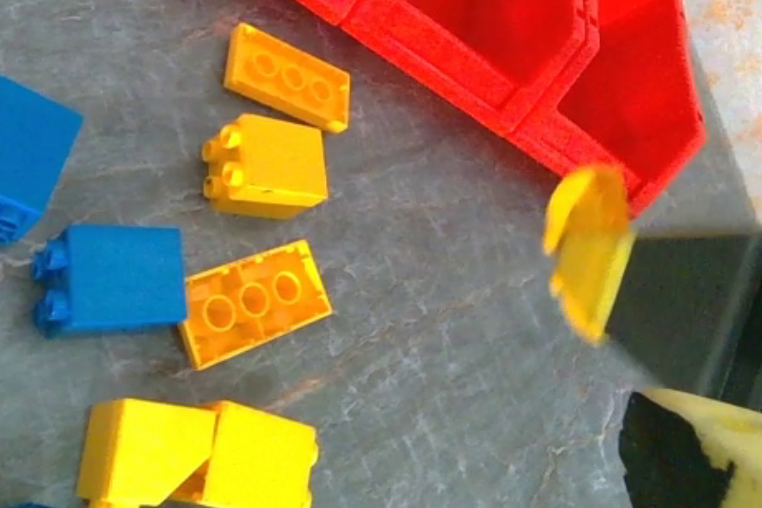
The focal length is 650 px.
How far are you from the yellow lego at (267, 162)? Measure from the fingertips.
A) 17 cm B) 9 cm C) 5 cm D) 32 cm
A

If you want to line up with the blue brick at (2, 167), is it a left or a right move?
A) left B) right
A

Suppose you drive the end effector forward by 8 cm. Would you still come up short of the yellow brick at (252, 300)?
A) Yes B) No
A

